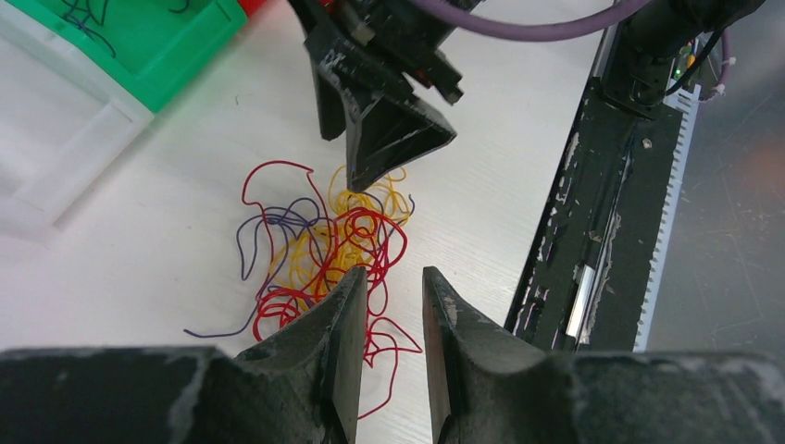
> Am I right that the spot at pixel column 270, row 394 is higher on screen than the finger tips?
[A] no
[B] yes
[A] no
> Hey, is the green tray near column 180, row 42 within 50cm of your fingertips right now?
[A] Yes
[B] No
[A] Yes
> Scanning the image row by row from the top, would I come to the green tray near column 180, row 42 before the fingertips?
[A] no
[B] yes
[B] yes
